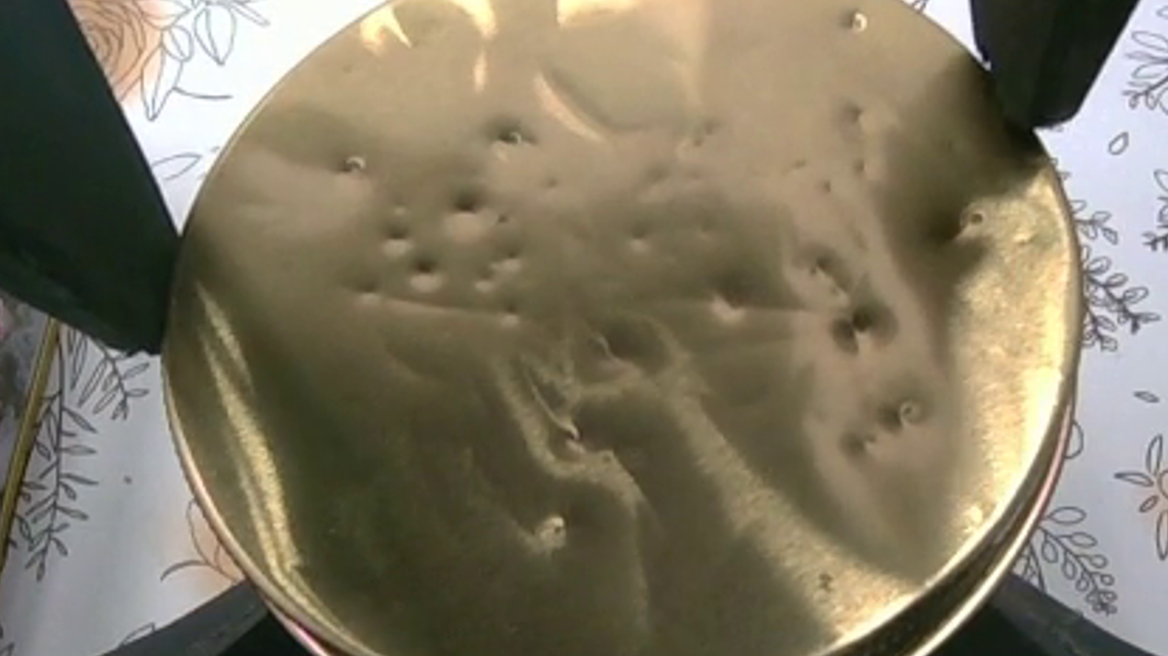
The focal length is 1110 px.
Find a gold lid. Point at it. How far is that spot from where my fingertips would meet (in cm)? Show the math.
Where the fingertips would meet: pixel (645, 572), depth ≈ 14.9 cm
Gold lid: pixel (626, 336), depth ≈ 9.4 cm
Ahead = object depth − fingertip depth = 9.4 − 14.9 = -5.5 cm
Right of the fingertips ≈ -0.1 cm
Down from the fingertips ≈ -2.7 cm
Straight-line distance = √(ahead² + right² + down²) = √((-5.5)² + (-0.1)² + (-2.7)²) = 6.1 cm
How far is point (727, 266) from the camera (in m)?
0.096
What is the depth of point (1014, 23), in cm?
9.4
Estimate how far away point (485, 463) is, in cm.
9.0
